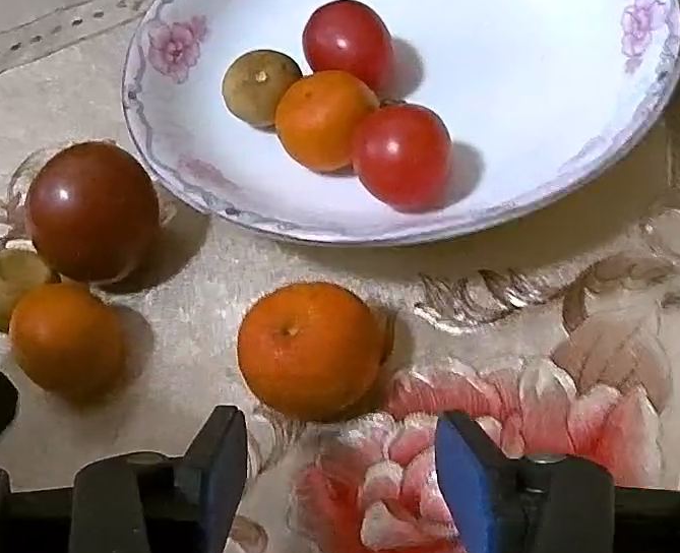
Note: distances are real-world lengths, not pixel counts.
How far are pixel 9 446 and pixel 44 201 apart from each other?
72 millimetres

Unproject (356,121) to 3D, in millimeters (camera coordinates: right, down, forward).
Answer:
(5, -44, 210)

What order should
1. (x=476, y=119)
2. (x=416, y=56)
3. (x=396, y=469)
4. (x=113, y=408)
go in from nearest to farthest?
(x=396, y=469), (x=113, y=408), (x=476, y=119), (x=416, y=56)

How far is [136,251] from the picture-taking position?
0.213 m

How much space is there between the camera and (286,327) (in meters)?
0.176

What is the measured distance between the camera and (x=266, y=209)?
0.206 metres

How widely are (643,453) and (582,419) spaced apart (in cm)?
1.8

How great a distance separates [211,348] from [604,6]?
167mm

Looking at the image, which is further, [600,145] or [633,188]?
[633,188]

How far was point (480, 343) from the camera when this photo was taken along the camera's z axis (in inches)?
7.59

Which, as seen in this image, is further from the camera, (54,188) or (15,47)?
(15,47)

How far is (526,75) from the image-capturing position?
0.232 metres

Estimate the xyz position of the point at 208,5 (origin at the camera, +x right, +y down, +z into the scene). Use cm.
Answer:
(-4.9, -9.9, 26.2)

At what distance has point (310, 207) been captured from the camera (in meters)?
0.216

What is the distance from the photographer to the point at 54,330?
0.629ft

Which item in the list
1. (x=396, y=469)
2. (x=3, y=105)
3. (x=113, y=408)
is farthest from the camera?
(x=3, y=105)

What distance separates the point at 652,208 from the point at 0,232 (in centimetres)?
21.4

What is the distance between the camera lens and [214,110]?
0.244 metres

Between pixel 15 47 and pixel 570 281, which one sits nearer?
pixel 570 281

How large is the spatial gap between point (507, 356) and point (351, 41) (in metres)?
0.107

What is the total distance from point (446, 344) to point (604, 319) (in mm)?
42

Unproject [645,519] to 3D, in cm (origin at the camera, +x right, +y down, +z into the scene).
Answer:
(3.8, 3.1, 8.5)

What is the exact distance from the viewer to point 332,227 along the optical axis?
19.9cm
